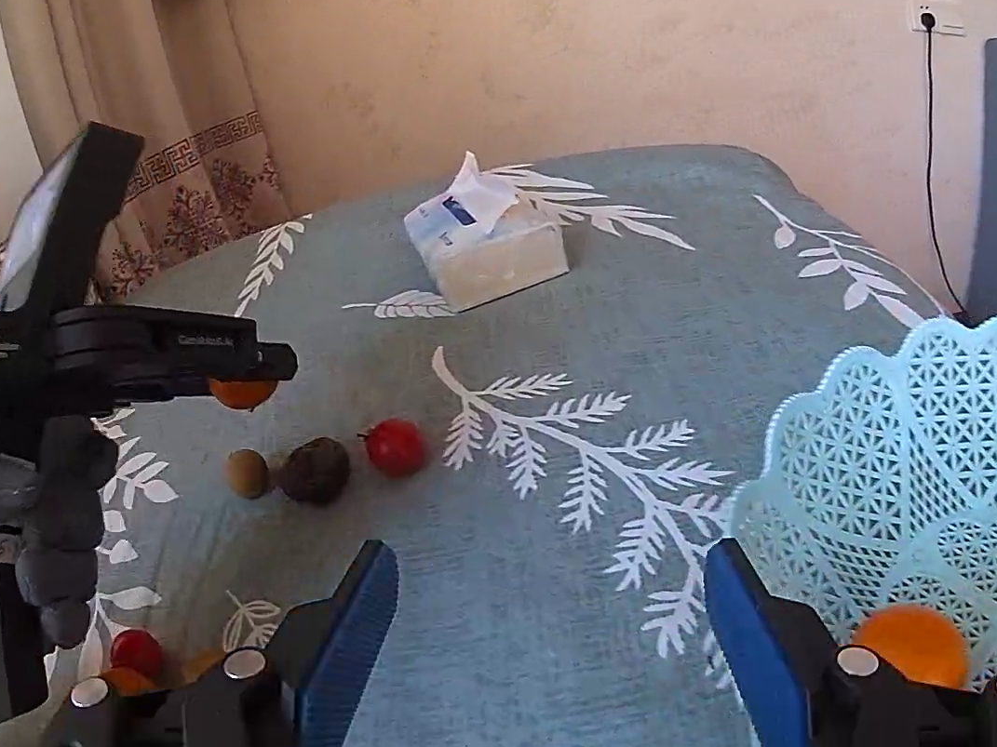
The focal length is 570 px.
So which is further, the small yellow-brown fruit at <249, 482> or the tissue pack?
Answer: the tissue pack
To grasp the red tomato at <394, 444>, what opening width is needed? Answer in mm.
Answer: about 29 millimeters
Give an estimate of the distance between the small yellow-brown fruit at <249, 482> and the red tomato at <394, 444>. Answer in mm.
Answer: about 91 millimeters
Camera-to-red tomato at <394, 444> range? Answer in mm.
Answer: about 274 millimeters
